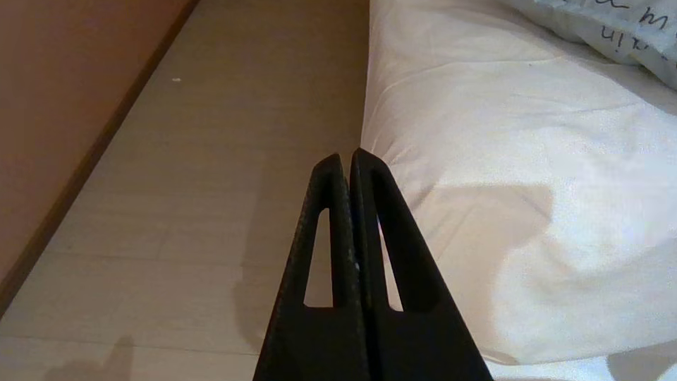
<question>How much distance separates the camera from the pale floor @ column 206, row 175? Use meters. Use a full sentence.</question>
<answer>The distance from the camera to the pale floor @ column 206, row 175 is 1.138m.</answer>
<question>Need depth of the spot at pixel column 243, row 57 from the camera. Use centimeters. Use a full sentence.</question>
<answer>From the lens, the spot at pixel column 243, row 57 is about 149.4cm away.</answer>
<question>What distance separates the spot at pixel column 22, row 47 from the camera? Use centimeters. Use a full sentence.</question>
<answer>The z-distance from the camera to the spot at pixel column 22, row 47 is 88.4cm.</answer>
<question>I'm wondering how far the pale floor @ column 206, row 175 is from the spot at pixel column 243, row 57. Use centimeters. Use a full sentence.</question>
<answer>The real-world distance between the spot at pixel column 243, row 57 and the pale floor @ column 206, row 175 is approximately 53.7cm.</answer>
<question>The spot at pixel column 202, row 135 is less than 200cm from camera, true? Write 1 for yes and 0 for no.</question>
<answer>1</answer>
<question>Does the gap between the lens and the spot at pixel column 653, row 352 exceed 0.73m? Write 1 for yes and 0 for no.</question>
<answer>0</answer>
